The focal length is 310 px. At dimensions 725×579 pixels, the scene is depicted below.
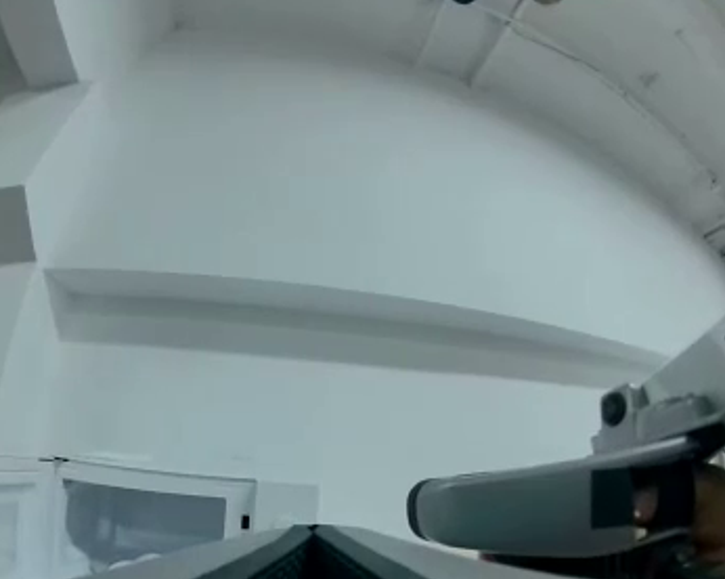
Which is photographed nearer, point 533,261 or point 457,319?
point 457,319

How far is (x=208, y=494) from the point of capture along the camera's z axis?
367mm

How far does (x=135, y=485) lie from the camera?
0.34 metres

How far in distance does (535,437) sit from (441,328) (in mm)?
516

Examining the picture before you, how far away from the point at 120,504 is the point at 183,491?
33.8cm

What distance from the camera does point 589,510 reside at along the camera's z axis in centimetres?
7.8

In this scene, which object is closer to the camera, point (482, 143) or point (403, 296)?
point (403, 296)

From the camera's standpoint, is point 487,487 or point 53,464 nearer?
point 487,487

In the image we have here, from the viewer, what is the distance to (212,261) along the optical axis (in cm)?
76.7

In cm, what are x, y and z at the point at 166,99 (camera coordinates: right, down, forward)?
(-72.0, -78.9, 107.0)

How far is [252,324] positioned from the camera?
0.88m

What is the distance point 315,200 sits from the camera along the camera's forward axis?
969 millimetres

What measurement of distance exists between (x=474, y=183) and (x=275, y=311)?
3.039 feet

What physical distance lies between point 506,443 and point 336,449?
1.904ft

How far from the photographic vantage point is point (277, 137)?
108.1 cm

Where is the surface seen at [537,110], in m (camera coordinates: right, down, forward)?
(1.164, -1.232, 1.993)

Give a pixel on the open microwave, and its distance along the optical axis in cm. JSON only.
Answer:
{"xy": [143, 525], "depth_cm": 46.7}

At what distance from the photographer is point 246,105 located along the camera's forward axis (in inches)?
44.98
